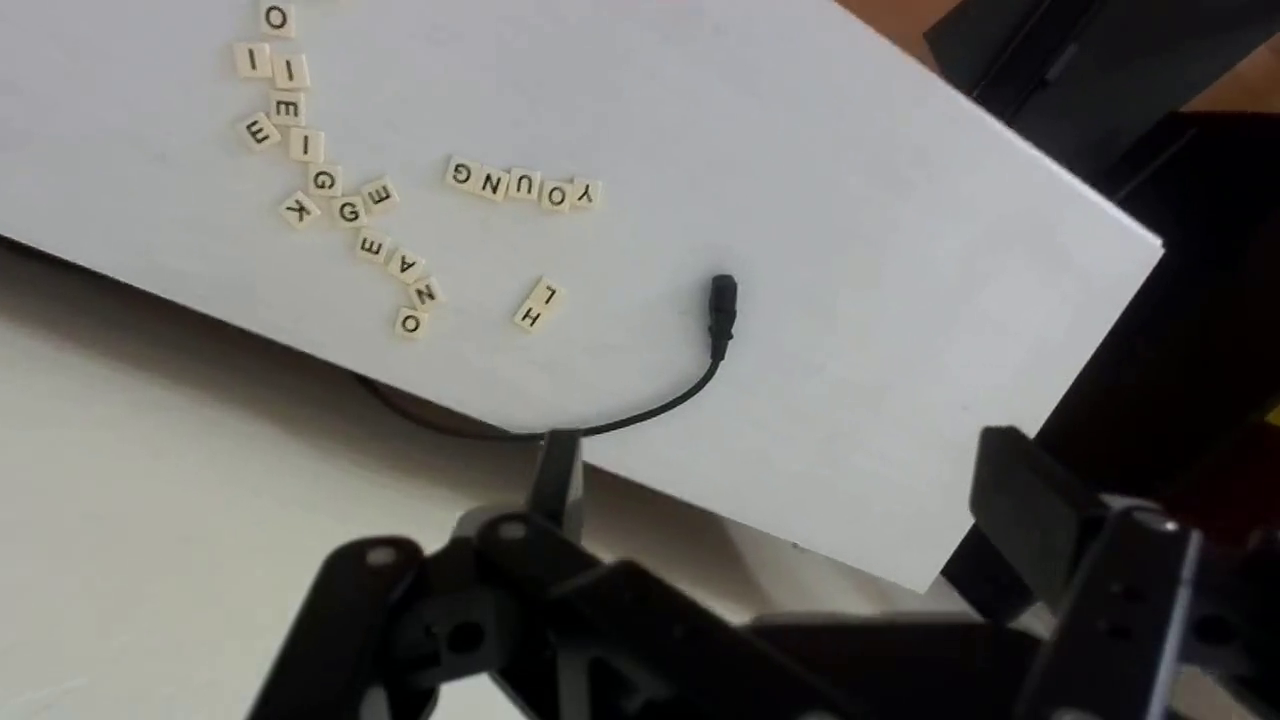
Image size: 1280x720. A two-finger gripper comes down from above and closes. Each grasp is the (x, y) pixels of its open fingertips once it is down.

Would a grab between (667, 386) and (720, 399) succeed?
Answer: No

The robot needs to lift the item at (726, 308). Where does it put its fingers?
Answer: [[691, 334], [738, 336]]

